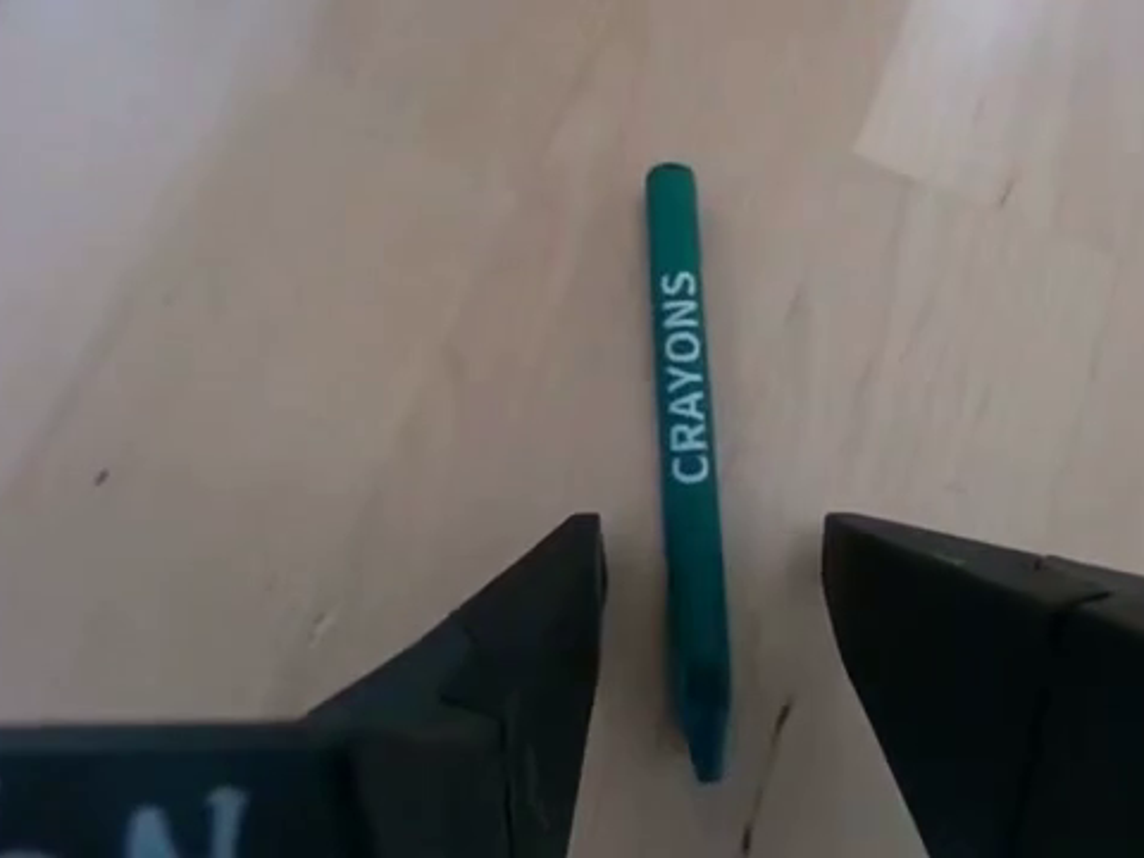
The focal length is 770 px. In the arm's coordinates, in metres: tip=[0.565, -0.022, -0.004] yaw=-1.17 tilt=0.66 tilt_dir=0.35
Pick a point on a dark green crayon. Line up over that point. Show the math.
Dark green crayon: at (687, 430)
Where the gripper would land: (726, 554)
Offset right in the image ≈ -0.006 m
Offset up in the image ≈ 0.018 m
Image right, in the arm's axes = (cos(yaw), sin(yaw)) = (cos(-1.17), sin(-1.17)) = (0.390, -0.921)
Image up, in the arm's axes = (-sin(yaw), cos(yaw)) = (0.921, 0.390)
Move = offset right * image right + offset up * image up = -0.006 * (0.390, -0.921) + 0.018 * (0.921, 0.390) = (0.014, 0.013) m
Goal = tip + move = (0.565, -0.022) + (0.014, 0.013) = (0.579, -0.009) m
Length of the move = sqrt(0.014^2 + 0.013^2) = 0.019 m
Already lined up (within 0.02 m)? 0.019 < 0.02, so yes
